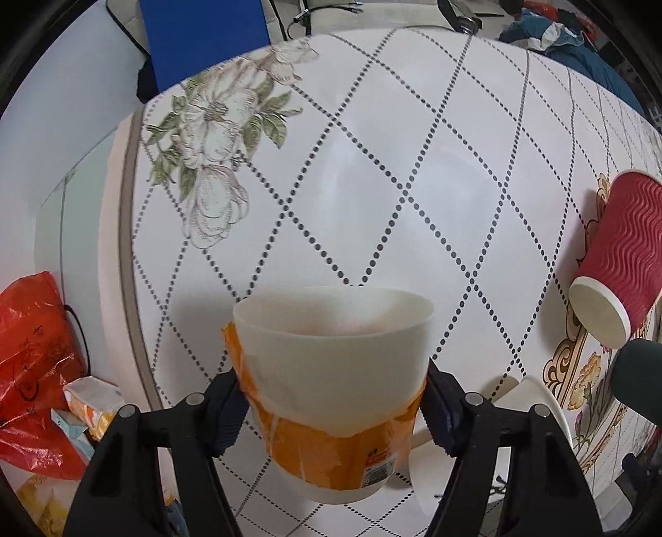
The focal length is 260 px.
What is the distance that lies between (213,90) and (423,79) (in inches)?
6.71

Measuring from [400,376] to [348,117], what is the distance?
0.155 metres

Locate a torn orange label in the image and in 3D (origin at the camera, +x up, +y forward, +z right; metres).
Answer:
[320, 454], at (-0.055, 0.066, -0.004)

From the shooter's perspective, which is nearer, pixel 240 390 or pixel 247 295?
pixel 240 390

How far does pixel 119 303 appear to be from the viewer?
17.1 centimetres

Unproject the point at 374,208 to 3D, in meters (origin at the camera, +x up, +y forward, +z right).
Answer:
(0.042, 0.143, 0.025)

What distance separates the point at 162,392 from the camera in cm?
16.9

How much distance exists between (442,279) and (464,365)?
2.30 inches

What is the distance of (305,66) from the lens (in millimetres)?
143

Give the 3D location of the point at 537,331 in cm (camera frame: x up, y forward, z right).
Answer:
(-3.6, 13.3, 14.4)

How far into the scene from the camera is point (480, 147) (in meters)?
0.133

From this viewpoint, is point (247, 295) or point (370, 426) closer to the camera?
point (370, 426)

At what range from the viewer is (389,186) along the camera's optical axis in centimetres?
14.2

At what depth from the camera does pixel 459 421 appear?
67 mm

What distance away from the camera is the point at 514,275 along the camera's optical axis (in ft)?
0.440

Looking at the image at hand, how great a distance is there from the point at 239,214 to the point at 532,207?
200 mm

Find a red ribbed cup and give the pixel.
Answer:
(625, 256)

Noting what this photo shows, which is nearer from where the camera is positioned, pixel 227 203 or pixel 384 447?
pixel 384 447

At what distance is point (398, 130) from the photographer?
13.9cm
